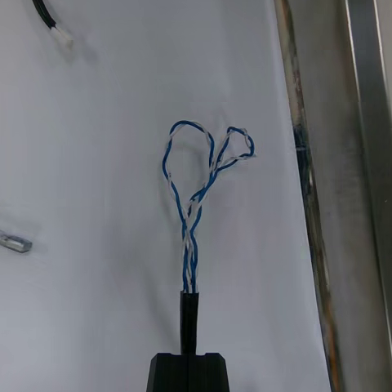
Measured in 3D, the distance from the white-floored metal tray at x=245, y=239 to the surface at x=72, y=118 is 3.4 inches.
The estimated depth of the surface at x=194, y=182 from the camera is 5.3 inches.
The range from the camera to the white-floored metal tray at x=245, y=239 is 5.5 inches.
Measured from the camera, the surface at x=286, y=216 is 5.5 inches away.
